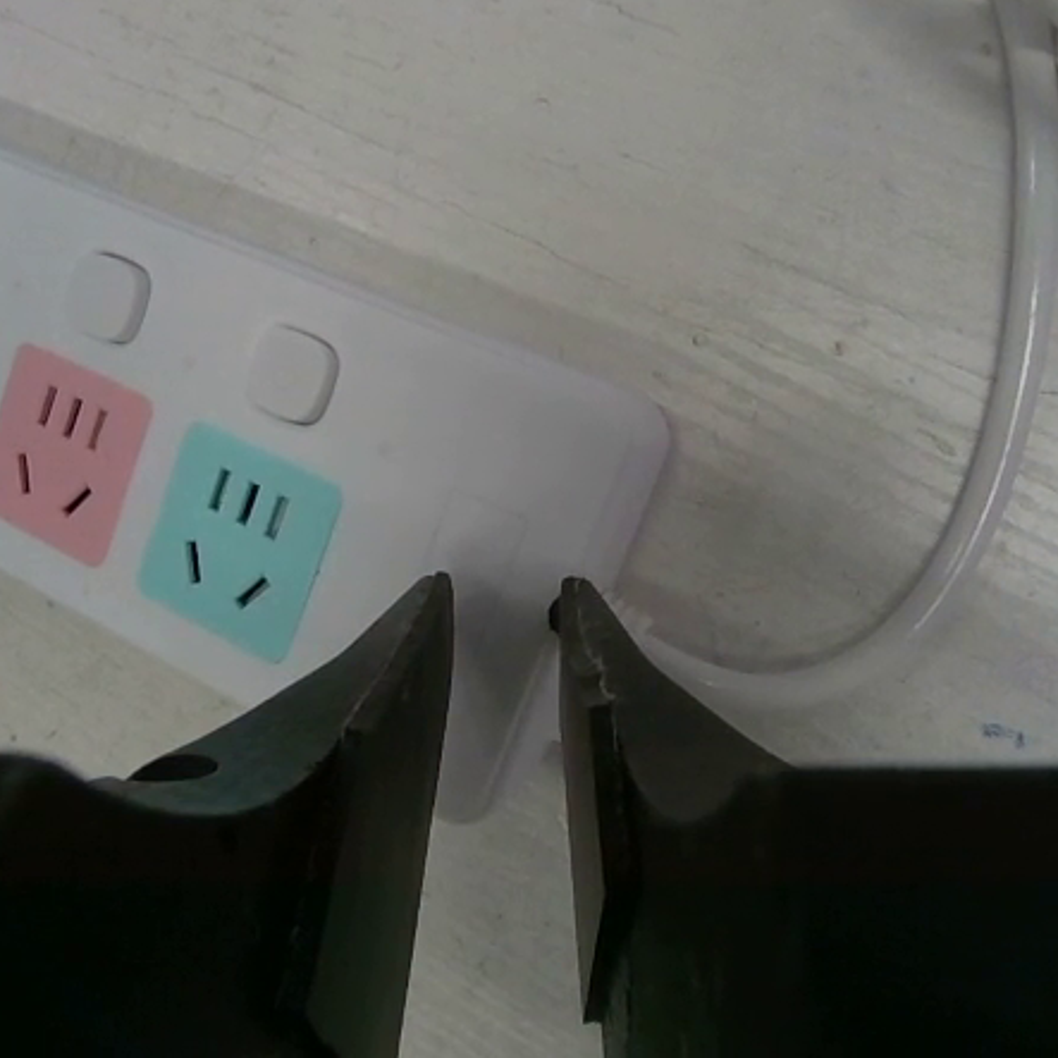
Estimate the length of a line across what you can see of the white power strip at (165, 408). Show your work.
True size ~ 7.4 cm
Edge pixels: (86, 614), (229, 244)
Size in pixels = sqrt((229 - 86)**2 + (614 - 244)**2) = 397 px
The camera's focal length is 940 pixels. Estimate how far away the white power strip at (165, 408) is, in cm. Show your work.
Depth = focal length * true size / size in pixels = 940 * 7.4 / 397 = 17.5 cm
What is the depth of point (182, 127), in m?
0.20
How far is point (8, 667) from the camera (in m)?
0.22
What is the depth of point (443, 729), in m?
0.15
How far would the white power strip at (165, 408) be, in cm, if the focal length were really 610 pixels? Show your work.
Depth = focal length * true size / size in pixels = 610 * 7.4 / 397 = 11.4 cm
